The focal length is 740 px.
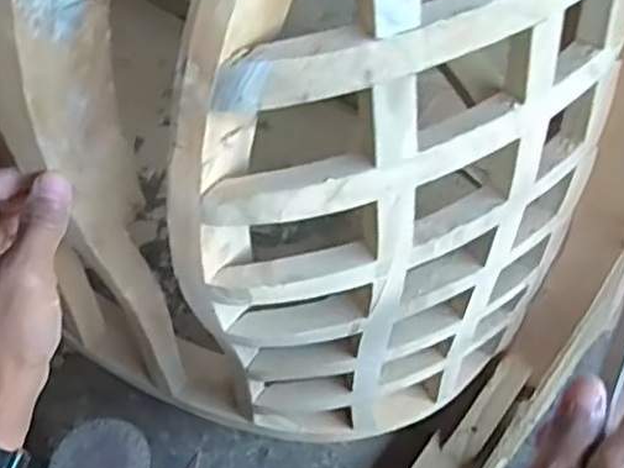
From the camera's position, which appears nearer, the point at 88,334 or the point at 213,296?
the point at 213,296

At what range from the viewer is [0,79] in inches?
13.61

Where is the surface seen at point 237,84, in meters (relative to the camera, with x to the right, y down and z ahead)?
(-0.033, -0.067, 0.331)

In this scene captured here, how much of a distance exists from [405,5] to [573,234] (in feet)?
1.028

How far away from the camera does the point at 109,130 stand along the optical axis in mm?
407

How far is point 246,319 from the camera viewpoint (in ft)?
1.634

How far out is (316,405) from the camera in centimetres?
64.5

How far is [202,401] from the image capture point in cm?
66.9

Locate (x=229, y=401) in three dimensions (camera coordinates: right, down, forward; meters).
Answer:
(-0.074, 0.150, 0.660)

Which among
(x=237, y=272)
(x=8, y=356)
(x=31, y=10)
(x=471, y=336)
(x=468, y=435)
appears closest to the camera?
(x=31, y=10)

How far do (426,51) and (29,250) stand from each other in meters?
0.222

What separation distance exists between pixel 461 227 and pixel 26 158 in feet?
0.829

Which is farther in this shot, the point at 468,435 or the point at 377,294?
the point at 468,435

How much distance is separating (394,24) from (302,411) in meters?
0.411

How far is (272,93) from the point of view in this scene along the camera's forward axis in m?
0.336

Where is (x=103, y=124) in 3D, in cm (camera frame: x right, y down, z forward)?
(-11.5, -6.1, 40.0)

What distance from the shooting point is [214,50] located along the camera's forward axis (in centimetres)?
32.2

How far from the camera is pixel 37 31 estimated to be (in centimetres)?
33.3

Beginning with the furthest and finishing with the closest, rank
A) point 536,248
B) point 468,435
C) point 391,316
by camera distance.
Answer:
point 468,435 > point 536,248 > point 391,316

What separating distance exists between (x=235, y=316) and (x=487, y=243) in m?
0.175

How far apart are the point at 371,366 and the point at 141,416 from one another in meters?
0.347

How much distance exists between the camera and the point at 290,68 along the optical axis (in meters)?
0.331

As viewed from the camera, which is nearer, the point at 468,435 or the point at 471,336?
the point at 471,336
